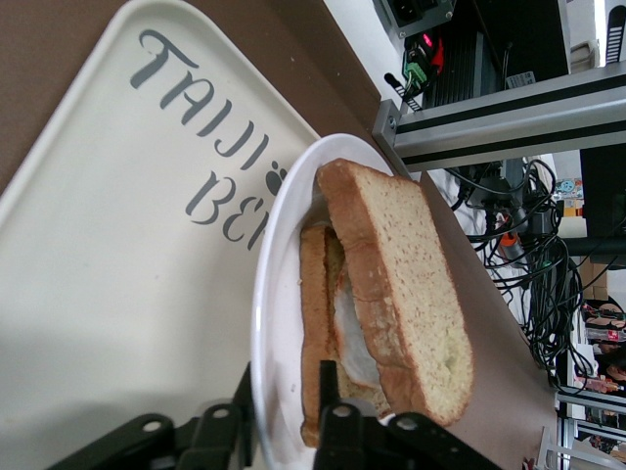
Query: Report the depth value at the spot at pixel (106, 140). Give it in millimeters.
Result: About 146 mm.
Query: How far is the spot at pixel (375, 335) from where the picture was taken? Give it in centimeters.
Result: Estimated at 17.1 cm.
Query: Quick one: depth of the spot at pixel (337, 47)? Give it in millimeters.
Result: Estimated at 277 mm.
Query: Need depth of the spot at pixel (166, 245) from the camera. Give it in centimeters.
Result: The depth is 16.4 cm.
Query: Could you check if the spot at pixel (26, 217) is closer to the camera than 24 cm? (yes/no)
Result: yes
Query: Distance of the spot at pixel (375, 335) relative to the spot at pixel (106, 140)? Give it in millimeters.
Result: I get 138 mm.
